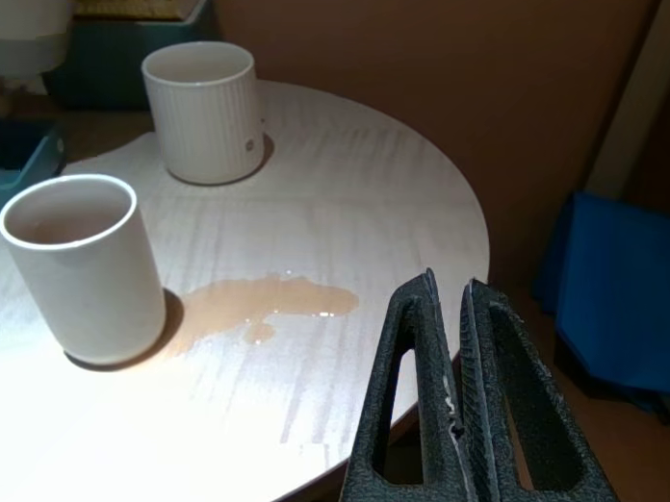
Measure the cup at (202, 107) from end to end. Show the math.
Actual size ≈ 12.8 cm
Edges: (194, 43), (213, 184)
Size in pixels = sqrt((213 - 194)^2 + (184 - 43)^2) = 142 px
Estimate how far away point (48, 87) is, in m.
0.631
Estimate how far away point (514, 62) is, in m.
0.747
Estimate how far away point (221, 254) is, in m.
0.480
